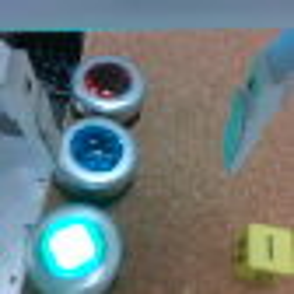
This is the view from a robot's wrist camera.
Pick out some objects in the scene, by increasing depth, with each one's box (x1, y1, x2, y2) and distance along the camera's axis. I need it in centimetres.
yellow cube: [234, 224, 294, 284]; 27.5 cm
silver metal plate: [0, 133, 49, 294]; 80.0 cm
black keyboard: [4, 32, 84, 94]; 201.9 cm

